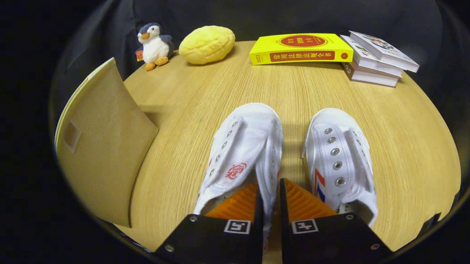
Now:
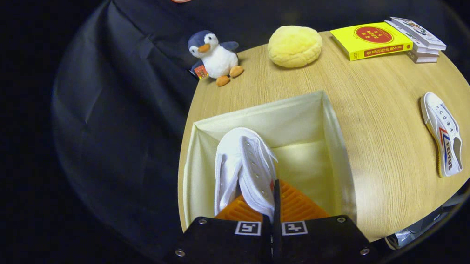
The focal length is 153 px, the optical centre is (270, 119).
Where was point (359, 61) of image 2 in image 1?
[263, 66]
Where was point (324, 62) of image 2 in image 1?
[225, 63]
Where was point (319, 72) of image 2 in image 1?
[211, 71]
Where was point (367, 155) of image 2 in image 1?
[178, 159]
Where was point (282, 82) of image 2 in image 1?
[177, 74]
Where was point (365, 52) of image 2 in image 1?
[272, 55]
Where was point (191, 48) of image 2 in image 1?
[138, 34]
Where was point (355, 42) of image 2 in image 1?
[270, 45]
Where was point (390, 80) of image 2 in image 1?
[285, 88]
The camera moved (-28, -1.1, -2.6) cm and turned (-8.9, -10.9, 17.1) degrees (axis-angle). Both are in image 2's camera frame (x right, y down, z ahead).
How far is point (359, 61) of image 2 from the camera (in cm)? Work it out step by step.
Same point in image 1: (263, 66)
Lens distortion: too large to triangulate
Depth ≈ 38.1 cm
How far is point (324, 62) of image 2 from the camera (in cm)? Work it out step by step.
Same point in image 1: (225, 63)
Lens distortion: too large to triangulate
Depth ≈ 42.3 cm
